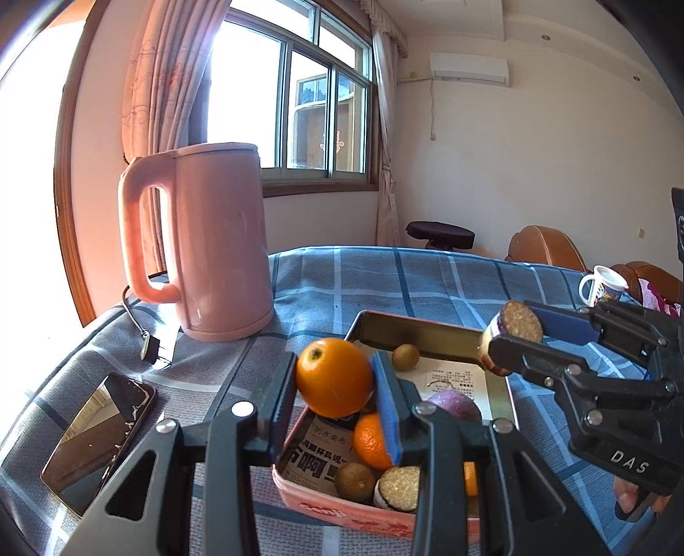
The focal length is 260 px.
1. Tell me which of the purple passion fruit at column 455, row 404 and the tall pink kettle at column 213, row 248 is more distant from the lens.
the tall pink kettle
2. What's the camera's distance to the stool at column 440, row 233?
192.0 centimeters
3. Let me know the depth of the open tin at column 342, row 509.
9.8 centimeters
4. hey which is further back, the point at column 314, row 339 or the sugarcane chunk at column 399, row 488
the point at column 314, row 339
